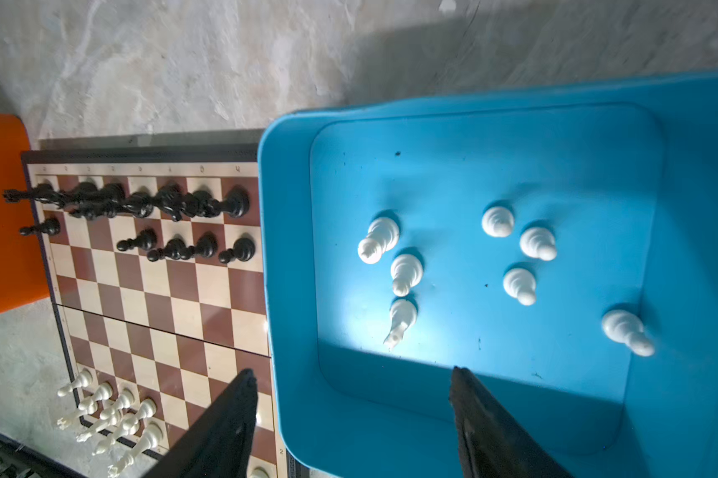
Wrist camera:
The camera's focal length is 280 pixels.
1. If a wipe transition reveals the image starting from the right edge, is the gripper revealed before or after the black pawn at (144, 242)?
before
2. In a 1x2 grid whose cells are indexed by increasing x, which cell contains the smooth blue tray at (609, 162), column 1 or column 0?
column 1
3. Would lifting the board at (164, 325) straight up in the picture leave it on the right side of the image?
no
